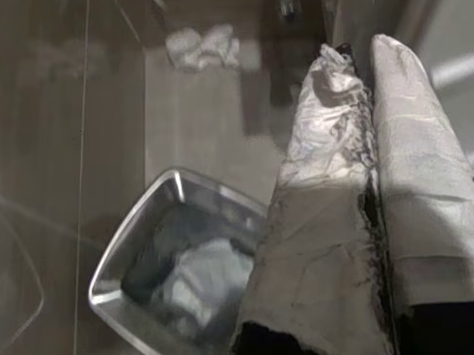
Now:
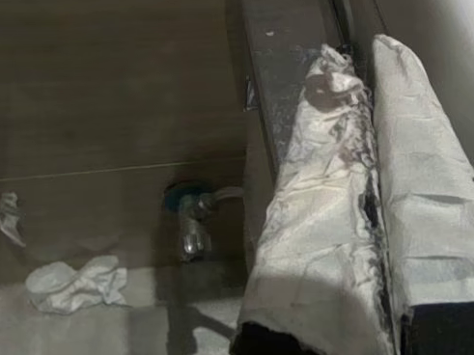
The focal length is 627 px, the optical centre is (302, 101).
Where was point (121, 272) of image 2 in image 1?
[235, 41]
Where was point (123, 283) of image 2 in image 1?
[236, 49]
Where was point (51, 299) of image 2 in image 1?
[184, 58]
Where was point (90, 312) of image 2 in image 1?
[212, 71]
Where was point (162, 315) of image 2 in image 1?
[266, 77]
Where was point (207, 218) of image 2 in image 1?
out of view
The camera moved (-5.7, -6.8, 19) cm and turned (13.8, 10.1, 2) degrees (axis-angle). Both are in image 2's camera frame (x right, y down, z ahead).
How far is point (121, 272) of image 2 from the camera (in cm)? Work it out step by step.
Match in image 1: (235, 41)
Lens distortion: small
Corrected for the turn = (235, 41) rotated by (-13.8, -10.1, -2) degrees = (119, 198)
Disparity in y = 198 - 272 = -74 px
Pixels from centre = 198 - 101 = 97 px
Depth = (focal length * move down - pixels from centre * move ahead) / disparity = (627 * (-6.8) - 97 * 19) / (-74) = (-4263.6 - 1843) / (-74) = -6106.6 / (-74) = 82.5 cm
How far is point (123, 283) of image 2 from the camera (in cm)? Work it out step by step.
Match in image 1: (236, 49)
Lens distortion: small
Corrected for the turn = (236, 49) rotated by (-13.8, -10.1, -2) degrees = (120, 207)
Disparity in y = 207 - 283 = -76 px
Pixels from centre = 207 - 101 = 106 px
Depth = (focal length * move down - pixels from centre * move ahead) / disparity = (627 * (-6.8) - 106 * 19) / (-76) = (-4263.6 - 2014) / (-76) = -6277.6 / (-76) = 82.6 cm
